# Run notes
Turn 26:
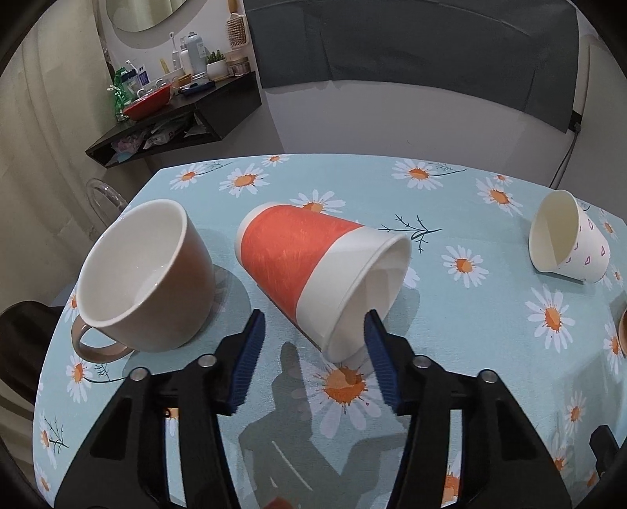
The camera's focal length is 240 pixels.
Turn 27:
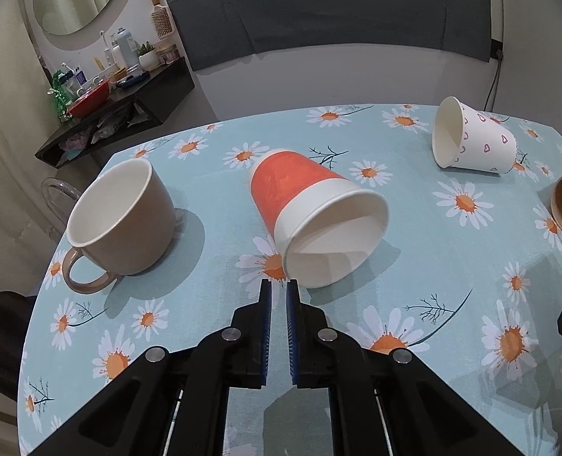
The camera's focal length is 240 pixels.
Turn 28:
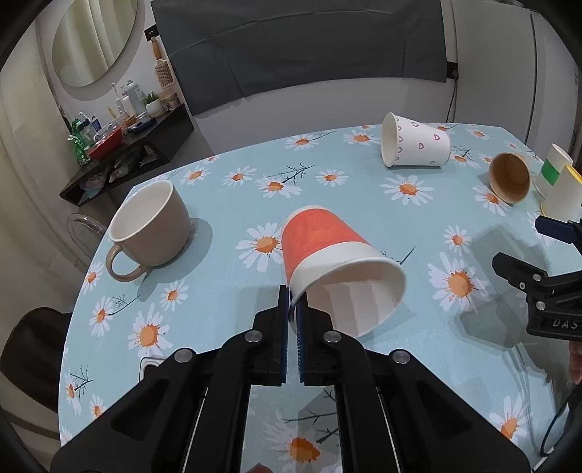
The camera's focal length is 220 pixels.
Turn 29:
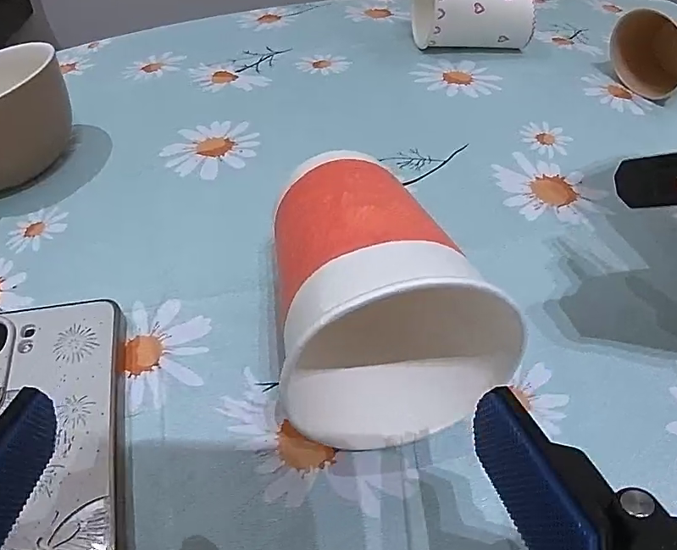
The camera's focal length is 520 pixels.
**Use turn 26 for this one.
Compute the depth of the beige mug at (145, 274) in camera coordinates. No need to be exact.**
From where the picture was taken, the beige mug at (145, 274) is about 168 mm away.

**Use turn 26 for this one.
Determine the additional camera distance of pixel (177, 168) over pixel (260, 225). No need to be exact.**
The depth gap between pixel (260, 225) and the farther pixel (177, 168) is 191 mm.

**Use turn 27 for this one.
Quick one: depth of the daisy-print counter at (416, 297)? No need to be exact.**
Seen from the camera, the daisy-print counter at (416, 297) lies at a depth of 145 mm.

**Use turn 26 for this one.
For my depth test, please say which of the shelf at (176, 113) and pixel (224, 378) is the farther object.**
Comparing the shelf at (176, 113) with pixel (224, 378), the object at greater depth is the shelf at (176, 113).

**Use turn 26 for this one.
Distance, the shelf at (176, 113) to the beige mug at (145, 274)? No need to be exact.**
As the crow flies, the shelf at (176, 113) to the beige mug at (145, 274) is 519 mm.

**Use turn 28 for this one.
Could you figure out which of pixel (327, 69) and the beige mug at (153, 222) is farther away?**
Seen from the camera, of pixel (327, 69) and the beige mug at (153, 222) the further one is pixel (327, 69).

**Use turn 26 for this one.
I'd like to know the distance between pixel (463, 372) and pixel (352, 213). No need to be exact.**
Measured point to point, pixel (463, 372) and pixel (352, 213) are 158 mm apart.

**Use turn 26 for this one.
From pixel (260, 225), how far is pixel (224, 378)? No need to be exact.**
Measured in 3D, the distance from pixel (260, 225) to pixel (224, 378) is 87 mm.

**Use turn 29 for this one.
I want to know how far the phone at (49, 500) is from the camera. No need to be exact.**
The camera sees the phone at (49, 500) at a depth of 141 mm.

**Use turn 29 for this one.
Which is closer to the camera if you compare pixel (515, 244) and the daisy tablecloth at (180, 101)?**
Between pixel (515, 244) and the daisy tablecloth at (180, 101), the lens is nearest to pixel (515, 244).

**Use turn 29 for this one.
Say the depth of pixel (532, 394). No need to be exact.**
The camera depth at pixel (532, 394) is 183 mm.

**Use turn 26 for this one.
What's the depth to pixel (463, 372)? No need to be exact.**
The range from the camera to pixel (463, 372) is 116 mm.

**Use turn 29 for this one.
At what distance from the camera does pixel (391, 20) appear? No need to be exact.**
The distance from the camera to pixel (391, 20) is 442 mm.

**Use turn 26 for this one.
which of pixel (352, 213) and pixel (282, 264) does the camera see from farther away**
Given pixel (352, 213) and pixel (282, 264), the farther one from the lens is pixel (352, 213).

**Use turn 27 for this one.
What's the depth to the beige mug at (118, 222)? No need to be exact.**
The distance between the camera and the beige mug at (118, 222) comes out to 139 mm.

